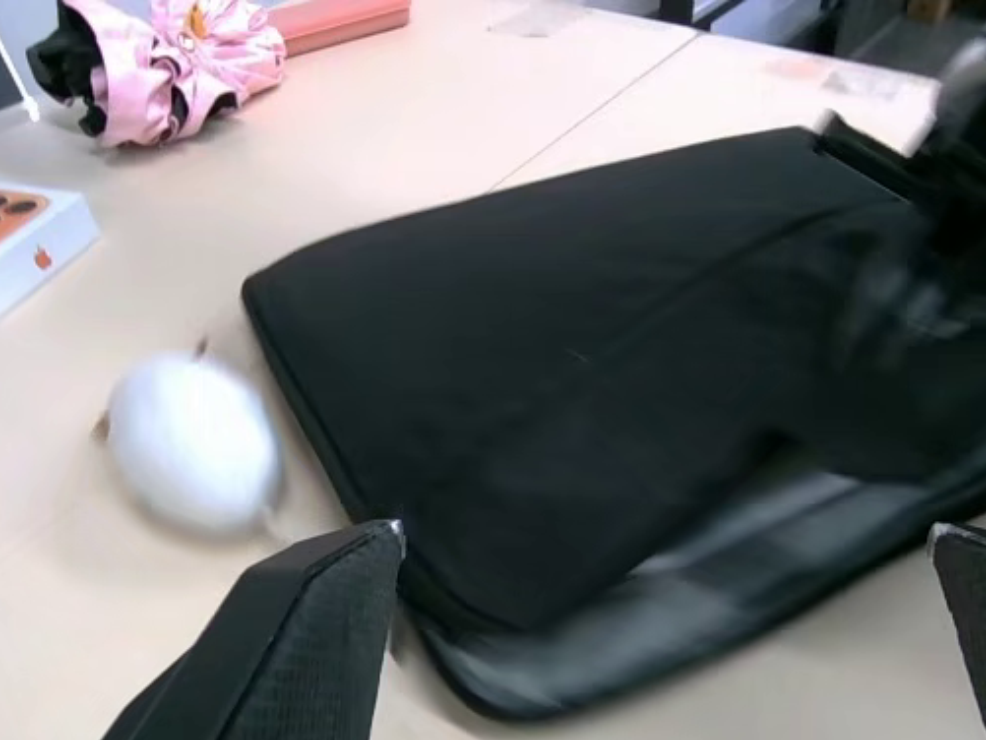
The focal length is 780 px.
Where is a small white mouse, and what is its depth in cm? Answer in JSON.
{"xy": [191, 441], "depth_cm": 29.3}
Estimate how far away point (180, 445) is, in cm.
29.2
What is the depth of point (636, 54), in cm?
68.5
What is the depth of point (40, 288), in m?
0.437
